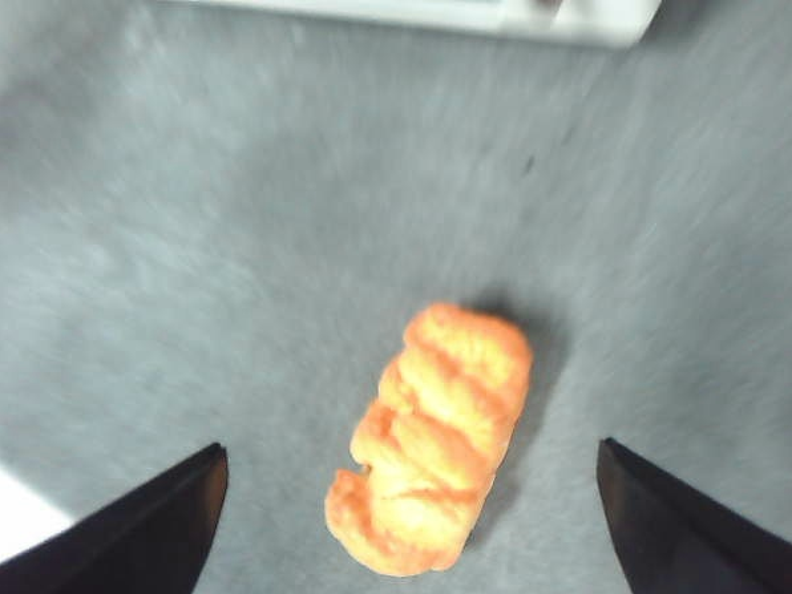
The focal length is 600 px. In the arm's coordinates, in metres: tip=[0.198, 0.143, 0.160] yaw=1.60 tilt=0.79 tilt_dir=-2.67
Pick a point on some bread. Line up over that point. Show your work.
Bread: pixel (429, 444)
Where the gripper would land: (547, 491)
Gap right in the image ≈ -0.035 m
Gap up in the image ≈ 0.016 m
Image right, in the arm's axes = (cos(yaw), sin(yaw)) = (cos(1.60), sin(1.60)) = (-0.029, 1.000)
Image up, in the arm's axes = (-sin(yaw), cos(yaw)) = (-1.000, -0.029)
Move = gap right × image right + gap up × image up = -0.035 × (-0.029, 1.000) + 0.016 × (-1.000, -0.029) = (-0.015, -0.035) m
Target = tip + move = (0.198, 0.143) + (-0.015, -0.035) = (0.183, 0.108) m
Distance to move = √((-0.015)² + (-0.035)²) = 0.038 m
Lined up already (within 0.02 m)? 0.038 ≥ 0.02, so no
